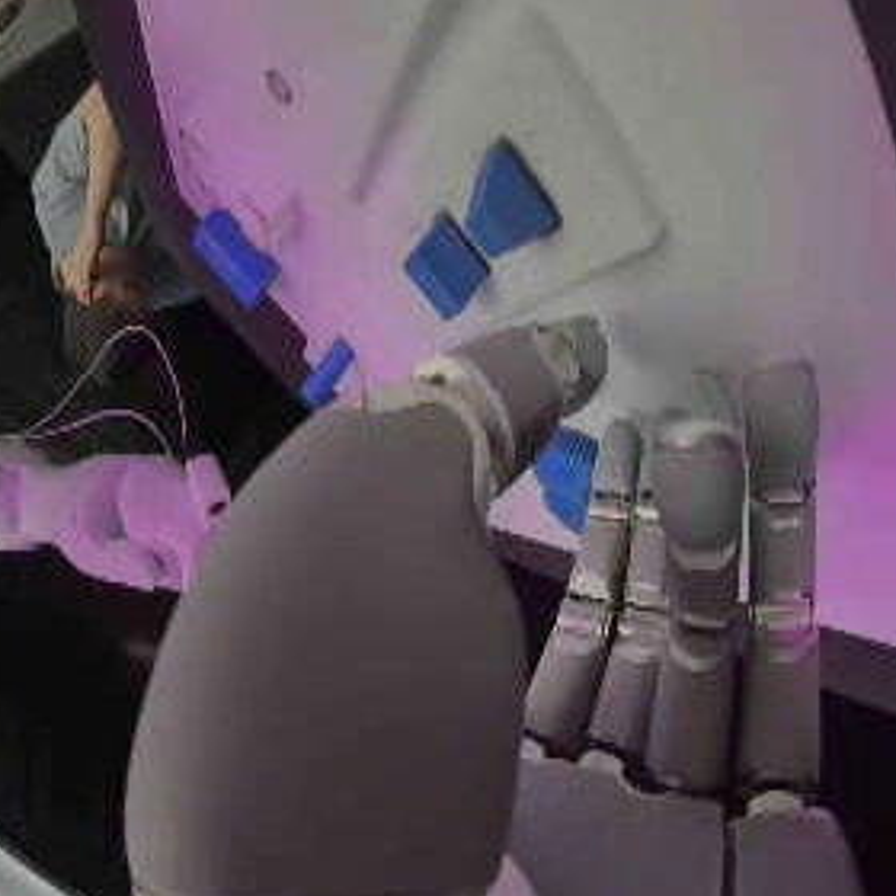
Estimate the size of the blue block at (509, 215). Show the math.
Actual size ≈ 1.8 cm
Edges: (480, 172), (527, 241)
Apparent size = sqrt((527 - 480)^2 + (241 - 172)^2) = 83 px
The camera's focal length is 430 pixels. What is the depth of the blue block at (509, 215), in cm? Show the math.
Depth = focal length * actual size / apparent size = 430 * 1.8 / 83 = 9.3 cm
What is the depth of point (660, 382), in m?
0.134
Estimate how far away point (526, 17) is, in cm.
7.2
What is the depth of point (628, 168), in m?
0.086
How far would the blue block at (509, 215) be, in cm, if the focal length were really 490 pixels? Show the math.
Depth = focal length * actual size / apparent size = 490 * 1.8 / 83 = 10.6 cm
